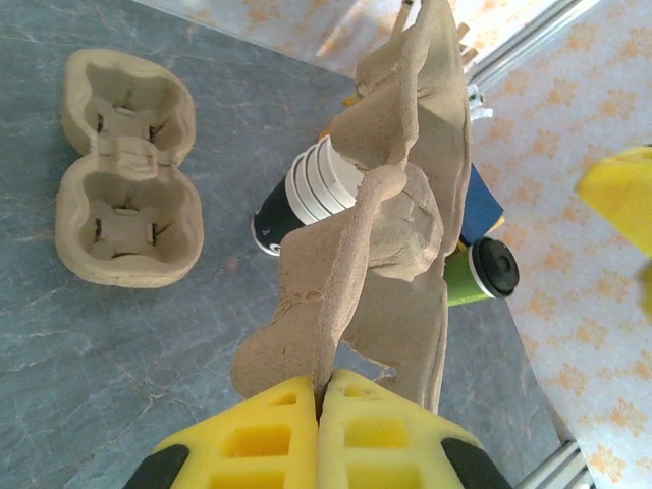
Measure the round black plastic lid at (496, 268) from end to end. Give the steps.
Physical span ≈ 8.4 cm
Edge pixels: (482, 238), (510, 295)
Apparent span = √((510 - 482)² + (295 - 238)²) = 64 px
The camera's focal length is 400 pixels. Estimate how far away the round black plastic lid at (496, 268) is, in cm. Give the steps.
Distance from the camera = focal length · physical span / apparent span = 400 · 8.4 / 64 = 52.5 cm
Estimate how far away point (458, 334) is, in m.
0.630
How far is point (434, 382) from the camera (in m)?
0.162
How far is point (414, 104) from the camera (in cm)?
13.7
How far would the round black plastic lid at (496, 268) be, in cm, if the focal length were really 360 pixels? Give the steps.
Distance from the camera = focal length · physical span / apparent span = 360 · 8.4 / 64 = 47.2 cm
